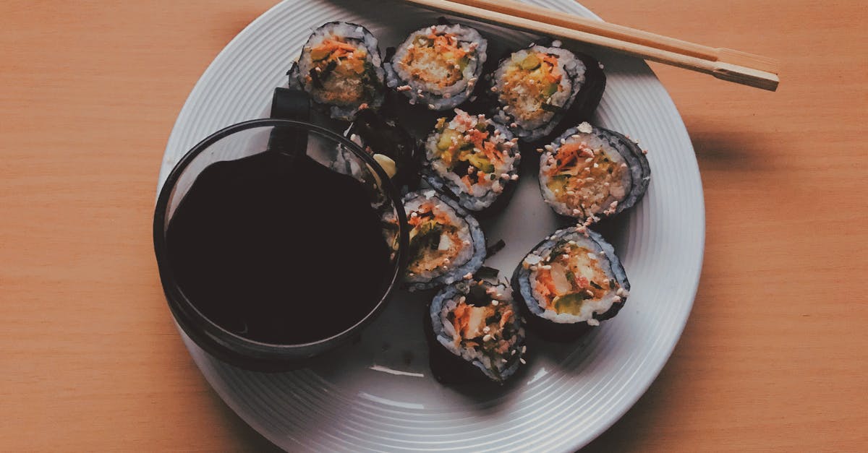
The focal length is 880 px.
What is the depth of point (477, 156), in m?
0.379
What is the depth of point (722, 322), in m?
0.406
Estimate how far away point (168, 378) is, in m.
0.390
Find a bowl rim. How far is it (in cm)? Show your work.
Location: (210, 324)
Edge pixels: (160, 279), (399, 199)
Size in the image = sqrt((399 - 160)^2 + (279 - 199)^2) = 252 px
Actual size ≈ 9.1 cm
Depth = focal length * actual size / size in the image = 880 * 9.1 / 252 = 31.8 cm
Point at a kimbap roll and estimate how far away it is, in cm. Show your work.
Location: (569, 284)
Edge pixels: (525, 318), (613, 250)
Size in the image = sqrt((613 - 525)^2 + (318 - 250)^2) = 111 px
Actual size ≈ 4.7 cm
Depth = focal length * actual size / size in the image = 880 * 4.7 / 111 = 37.3 cm
